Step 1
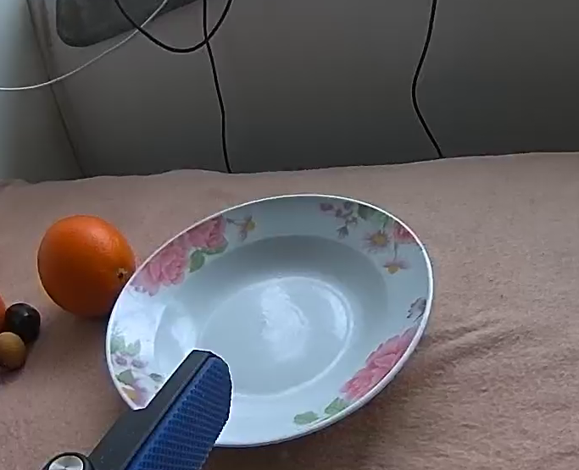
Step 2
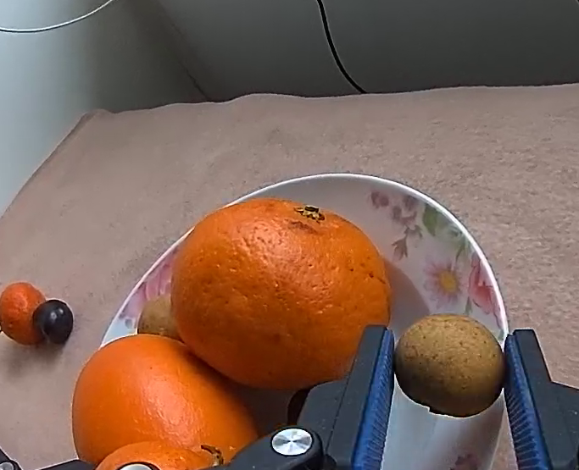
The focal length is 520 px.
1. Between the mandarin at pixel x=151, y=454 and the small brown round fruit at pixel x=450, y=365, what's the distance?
I'd say 6.8 cm.
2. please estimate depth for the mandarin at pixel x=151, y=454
10.6 cm or so.
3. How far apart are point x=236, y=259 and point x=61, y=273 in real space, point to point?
Best guess: 26.3 cm.
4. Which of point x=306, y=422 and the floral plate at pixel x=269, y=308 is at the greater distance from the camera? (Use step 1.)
I think the floral plate at pixel x=269, y=308.
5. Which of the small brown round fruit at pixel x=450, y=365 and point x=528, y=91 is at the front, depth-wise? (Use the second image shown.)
The small brown round fruit at pixel x=450, y=365, I think.
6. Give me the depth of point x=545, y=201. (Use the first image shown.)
It's about 32.0 cm away.
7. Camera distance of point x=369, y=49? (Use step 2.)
Close to 43.6 cm.
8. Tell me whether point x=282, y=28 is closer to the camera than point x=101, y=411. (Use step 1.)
no
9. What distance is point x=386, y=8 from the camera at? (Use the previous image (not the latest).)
Roughly 45.8 cm from the viewpoint.
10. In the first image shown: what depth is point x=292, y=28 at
I'd say 49.6 cm.
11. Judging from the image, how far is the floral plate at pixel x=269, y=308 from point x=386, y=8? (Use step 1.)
approx 31.9 cm
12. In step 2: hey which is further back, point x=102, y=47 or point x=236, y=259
That would be point x=102, y=47.
